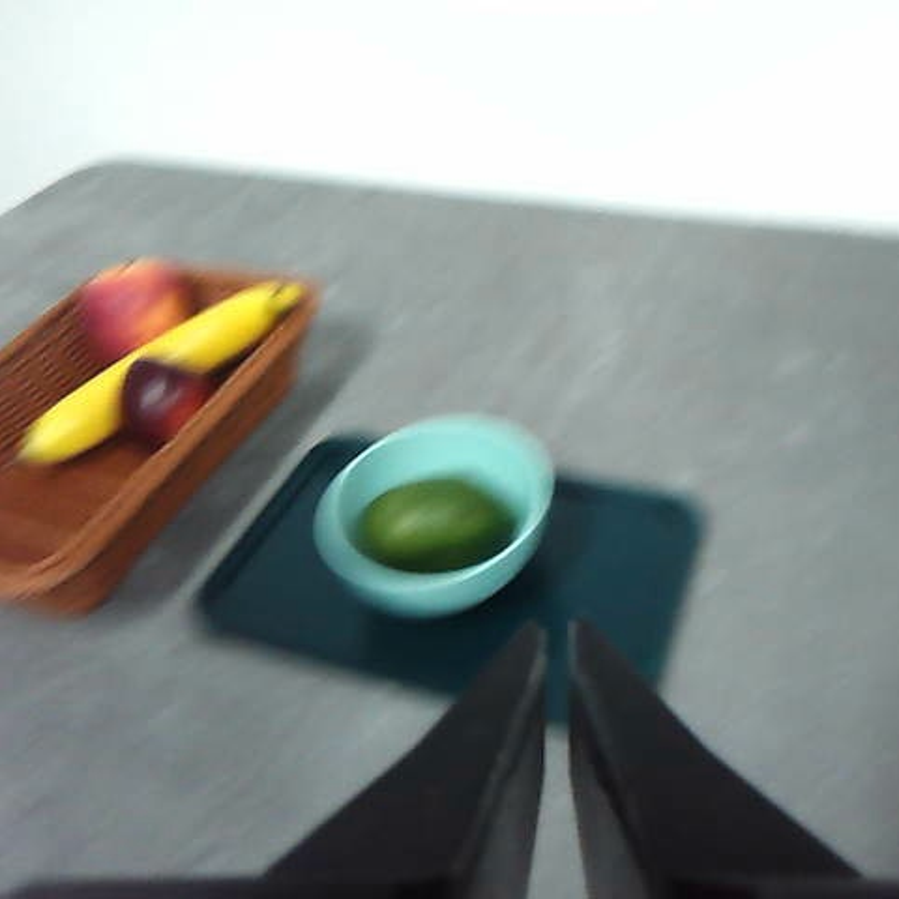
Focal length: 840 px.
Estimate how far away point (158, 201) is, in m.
0.887
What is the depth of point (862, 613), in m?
0.453
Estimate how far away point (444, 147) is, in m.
0.836
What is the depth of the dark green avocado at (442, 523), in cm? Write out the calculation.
Physical size ≈ 9.0 cm
Edges: (355, 541), (513, 509)
Size in the image = sqrt((513 - 355)^2 + (541 - 509)^2) = 161 px
Distance from the camera = focal length * physical size / size in the image = 840 * 9.0 / 161 = 47.0 cm
